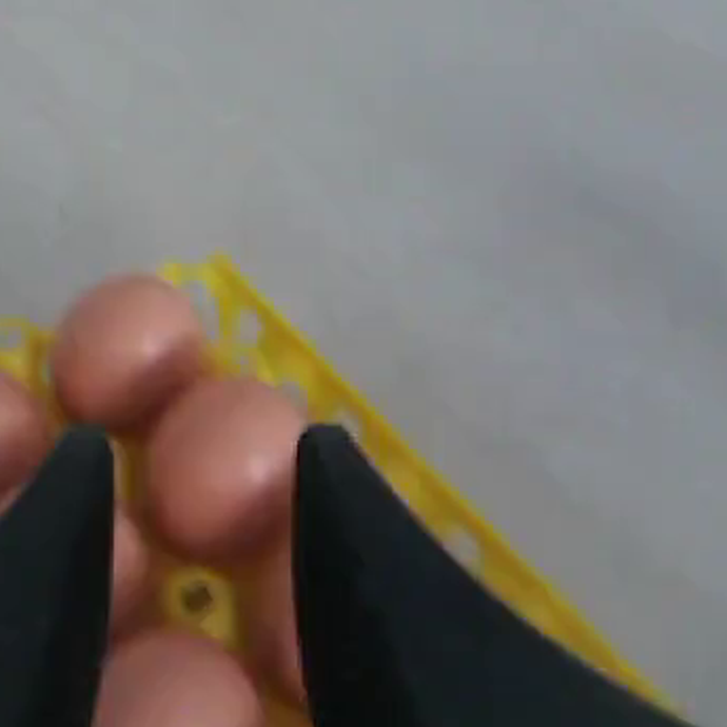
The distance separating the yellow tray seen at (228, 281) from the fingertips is 0.25 m.
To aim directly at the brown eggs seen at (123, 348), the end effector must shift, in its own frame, down.
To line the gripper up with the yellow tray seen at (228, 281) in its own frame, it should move 0.01 m right and 0.08 m down.
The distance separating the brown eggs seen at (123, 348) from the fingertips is 0.15 m.
